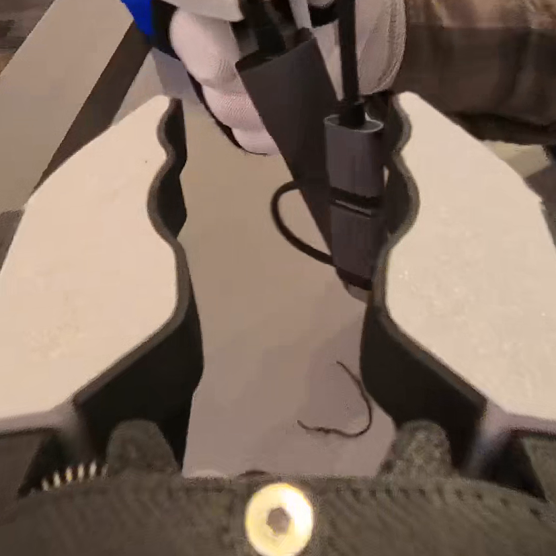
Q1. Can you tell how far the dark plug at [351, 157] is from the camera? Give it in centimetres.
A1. 13.5 cm

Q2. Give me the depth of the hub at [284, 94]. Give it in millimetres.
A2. 130 mm

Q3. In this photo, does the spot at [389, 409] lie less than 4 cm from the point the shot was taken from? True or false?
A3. false

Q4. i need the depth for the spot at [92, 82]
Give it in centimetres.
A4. 57.1 cm

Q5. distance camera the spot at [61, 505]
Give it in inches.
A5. 2.2 in

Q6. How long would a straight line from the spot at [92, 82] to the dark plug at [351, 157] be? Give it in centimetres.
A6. 52.8 cm

